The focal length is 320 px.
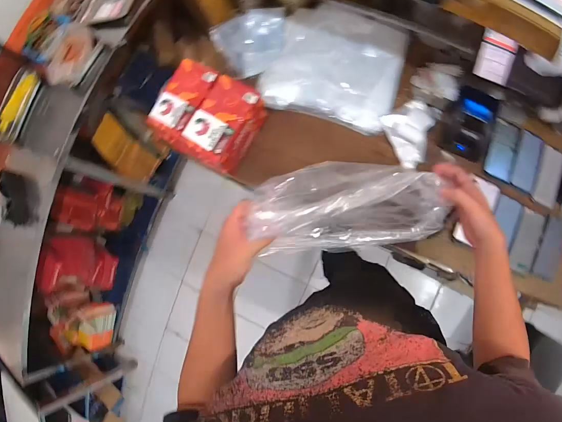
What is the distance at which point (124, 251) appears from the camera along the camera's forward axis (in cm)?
162.1

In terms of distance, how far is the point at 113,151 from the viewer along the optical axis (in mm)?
1403

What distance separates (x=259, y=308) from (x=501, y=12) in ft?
4.285

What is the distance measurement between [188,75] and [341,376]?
67.2 centimetres

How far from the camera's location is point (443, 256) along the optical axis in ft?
2.180

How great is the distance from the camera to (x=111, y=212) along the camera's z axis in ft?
4.995

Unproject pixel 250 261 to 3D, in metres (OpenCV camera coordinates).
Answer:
(-0.046, 0.073, 0.458)

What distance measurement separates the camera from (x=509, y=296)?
372 millimetres

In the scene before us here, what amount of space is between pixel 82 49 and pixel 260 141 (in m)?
0.691

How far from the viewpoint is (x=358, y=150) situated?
2.312ft

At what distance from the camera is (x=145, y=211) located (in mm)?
1612

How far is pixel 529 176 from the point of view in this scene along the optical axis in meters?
0.607

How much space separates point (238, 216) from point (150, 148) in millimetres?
1183

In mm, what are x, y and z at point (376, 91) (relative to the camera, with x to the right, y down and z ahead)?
(224, -285, 693)

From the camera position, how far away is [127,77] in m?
1.426

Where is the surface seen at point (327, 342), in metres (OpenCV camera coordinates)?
(0.046, 0.145, 0.324)

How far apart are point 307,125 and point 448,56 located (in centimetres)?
41.5
